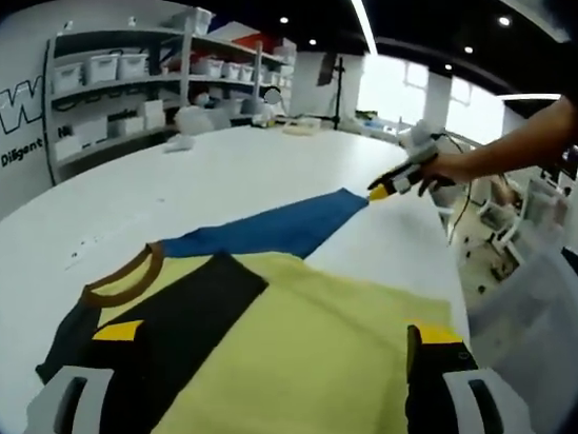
<question>Quick one: depth of the garment at (299,367)? Give it in metres. Roughly is fine.</question>
<answer>roughly 0.17 m</answer>
<question>camera to the brownish collar at (124,280) distance pls
Give it in metres. Roughly is fine.</question>
<answer>roughly 0.22 m</answer>
<question>please estimate depth for the black panel at (186,323)
Give it in metres. Roughly is fine.</question>
<answer>roughly 0.19 m</answer>
<question>How far is the point at (156,265) from me, looking through this camera? Give it in metres. Roughly is fine.</question>
<answer>roughly 0.25 m</answer>
<question>Figure out whether the point at (227,44) or the point at (389,86) is nearer the camera.</question>
<answer>the point at (227,44)</answer>
